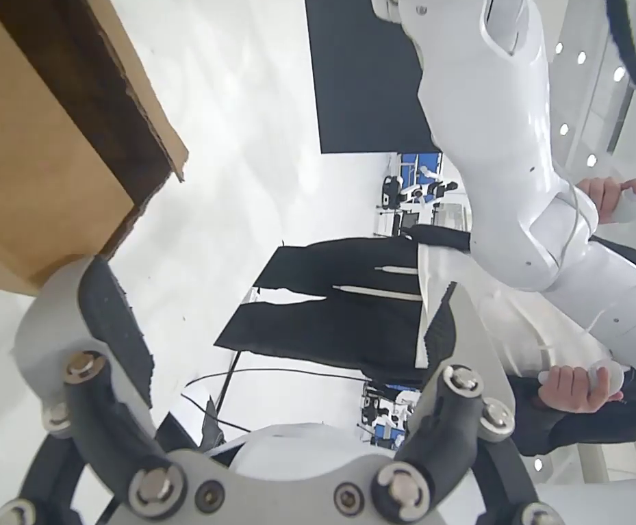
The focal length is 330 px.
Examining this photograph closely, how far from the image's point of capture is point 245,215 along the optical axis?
34.6 cm

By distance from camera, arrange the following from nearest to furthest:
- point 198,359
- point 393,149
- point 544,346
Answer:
point 198,359
point 544,346
point 393,149

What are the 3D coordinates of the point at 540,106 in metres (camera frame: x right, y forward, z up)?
(0.176, 0.271, 0.124)

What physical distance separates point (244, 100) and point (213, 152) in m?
0.078

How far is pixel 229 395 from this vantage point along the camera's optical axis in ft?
5.186

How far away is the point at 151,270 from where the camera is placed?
0.227 m

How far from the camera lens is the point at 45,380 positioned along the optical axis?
0.070 metres

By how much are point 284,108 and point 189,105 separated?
7.27 inches

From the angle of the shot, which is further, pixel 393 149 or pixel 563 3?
pixel 393 149

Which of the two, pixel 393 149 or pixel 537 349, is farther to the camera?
pixel 393 149

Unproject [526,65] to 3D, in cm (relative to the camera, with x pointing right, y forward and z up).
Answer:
(14.5, 23.5, 13.7)

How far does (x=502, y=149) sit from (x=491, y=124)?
0.033m

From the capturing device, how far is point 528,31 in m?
0.229

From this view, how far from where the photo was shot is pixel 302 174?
49.6cm

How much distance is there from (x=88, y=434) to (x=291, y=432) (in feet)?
1.156

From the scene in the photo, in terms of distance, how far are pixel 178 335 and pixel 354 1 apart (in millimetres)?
972

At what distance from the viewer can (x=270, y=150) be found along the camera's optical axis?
38.8cm

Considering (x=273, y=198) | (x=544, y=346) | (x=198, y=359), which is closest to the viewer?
(x=198, y=359)

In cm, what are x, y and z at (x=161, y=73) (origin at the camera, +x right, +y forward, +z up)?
(-11.1, 21.9, 13.5)

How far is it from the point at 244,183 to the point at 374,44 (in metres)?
0.797

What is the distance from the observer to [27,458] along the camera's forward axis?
0.148 metres

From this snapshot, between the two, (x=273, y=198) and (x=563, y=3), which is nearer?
(x=273, y=198)

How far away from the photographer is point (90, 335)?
7.5 centimetres
